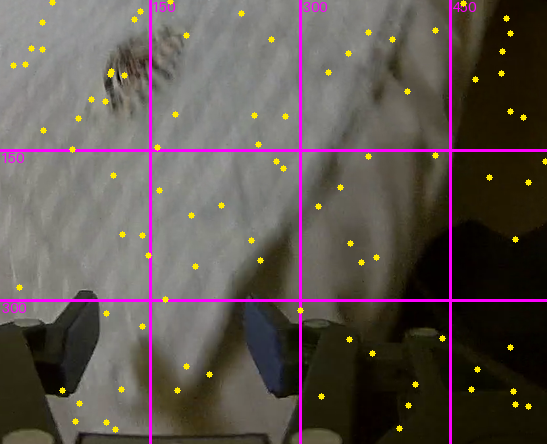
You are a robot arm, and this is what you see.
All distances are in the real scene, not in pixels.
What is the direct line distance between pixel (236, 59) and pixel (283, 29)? 3.5cm
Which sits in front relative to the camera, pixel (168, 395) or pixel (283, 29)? Pixel (168, 395)
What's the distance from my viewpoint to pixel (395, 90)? 27.2cm
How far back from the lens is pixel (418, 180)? 27.3cm
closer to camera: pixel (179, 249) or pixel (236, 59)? Pixel (179, 249)
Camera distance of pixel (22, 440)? 5.7cm
